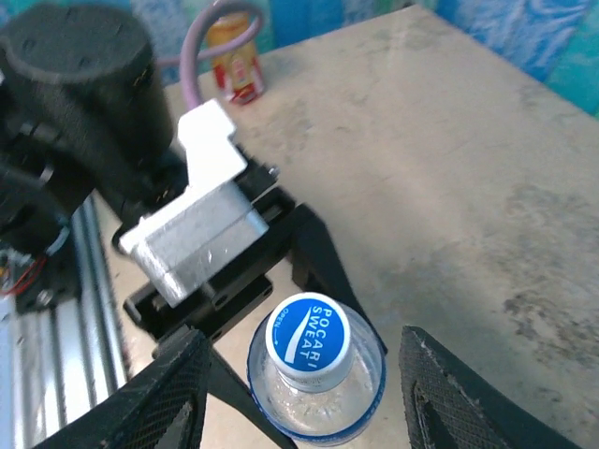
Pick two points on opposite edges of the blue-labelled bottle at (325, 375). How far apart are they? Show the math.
Real span ≈ 6.1 cm
Edge pixels: (253, 338), (378, 403)
Span in the image = sqrt((378 - 253)^2 + (403 - 338)^2) = 141 px
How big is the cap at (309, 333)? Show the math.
Real span ≈ 3.5 cm
Edge pixels: (309, 293), (309, 391)
Span in the image = 391 - 293 = 98 px
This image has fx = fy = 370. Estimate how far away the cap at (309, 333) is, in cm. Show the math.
Depth = focal length * real span / span in the image = 370 * 3.5 / 98 = 13.2 cm
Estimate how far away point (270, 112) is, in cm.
59.2
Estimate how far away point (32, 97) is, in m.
0.156
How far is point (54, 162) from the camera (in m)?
0.205
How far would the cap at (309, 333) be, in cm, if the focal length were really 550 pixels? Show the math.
Depth = focal length * real span / span in the image = 550 * 3.5 / 98 = 19.6 cm
